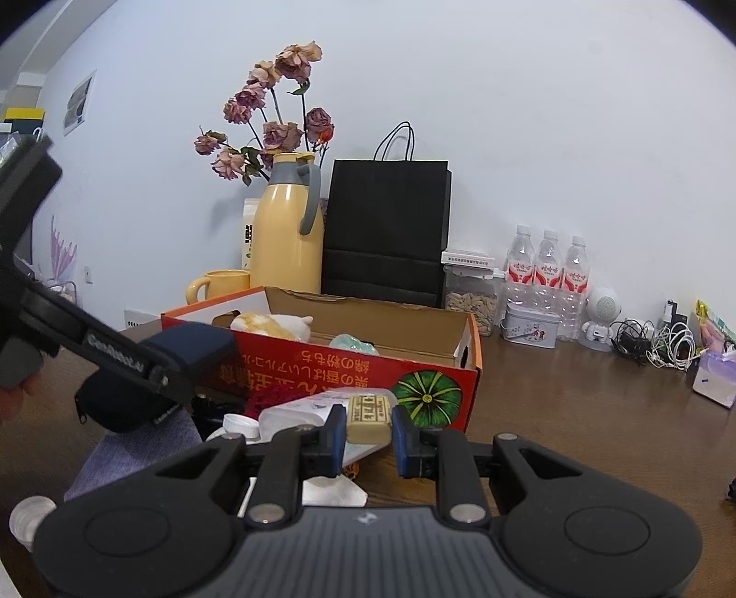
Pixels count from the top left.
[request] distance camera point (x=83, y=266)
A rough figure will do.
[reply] Around 126 cm.
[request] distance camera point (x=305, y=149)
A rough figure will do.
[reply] Around 64 cm.
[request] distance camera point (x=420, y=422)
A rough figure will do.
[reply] Around 27 cm.
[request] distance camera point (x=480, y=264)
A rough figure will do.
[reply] Around 58 cm.
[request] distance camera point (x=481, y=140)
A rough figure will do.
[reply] Around 65 cm.
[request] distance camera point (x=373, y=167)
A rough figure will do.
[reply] Around 65 cm.
